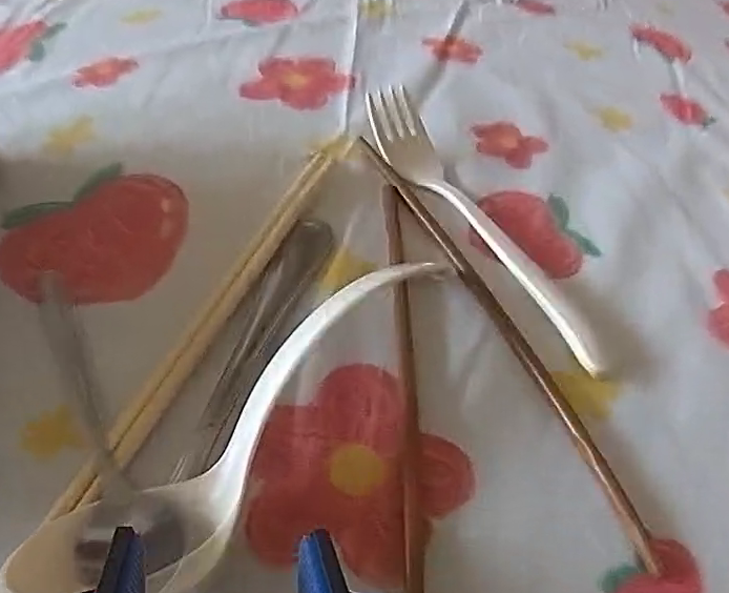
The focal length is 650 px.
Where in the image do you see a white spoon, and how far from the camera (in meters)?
(278,374), 0.181 meters

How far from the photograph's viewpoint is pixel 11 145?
0.279m

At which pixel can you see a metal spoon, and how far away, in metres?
[70,355], 0.197 metres

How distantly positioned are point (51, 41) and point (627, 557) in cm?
40.8

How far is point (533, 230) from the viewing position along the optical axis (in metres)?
0.252

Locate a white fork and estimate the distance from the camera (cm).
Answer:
(486, 227), 24.2 cm

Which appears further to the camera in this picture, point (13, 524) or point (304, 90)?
point (304, 90)

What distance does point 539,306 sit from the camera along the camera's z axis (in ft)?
0.740

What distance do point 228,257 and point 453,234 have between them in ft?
0.279

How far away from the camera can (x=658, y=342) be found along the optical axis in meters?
0.220

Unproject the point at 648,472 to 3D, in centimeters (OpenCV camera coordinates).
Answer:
(9.2, 5.1, 18.5)

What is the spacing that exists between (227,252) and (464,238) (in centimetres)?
8.9

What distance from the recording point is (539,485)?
0.180m

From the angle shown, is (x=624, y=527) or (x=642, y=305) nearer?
(x=624, y=527)

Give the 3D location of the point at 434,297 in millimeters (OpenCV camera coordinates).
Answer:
(24, 0, 224)

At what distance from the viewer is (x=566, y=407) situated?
0.195 meters

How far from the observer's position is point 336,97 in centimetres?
30.8

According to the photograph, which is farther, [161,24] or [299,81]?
[161,24]

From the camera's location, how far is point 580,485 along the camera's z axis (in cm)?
18.1

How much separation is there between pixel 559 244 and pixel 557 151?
0.066m
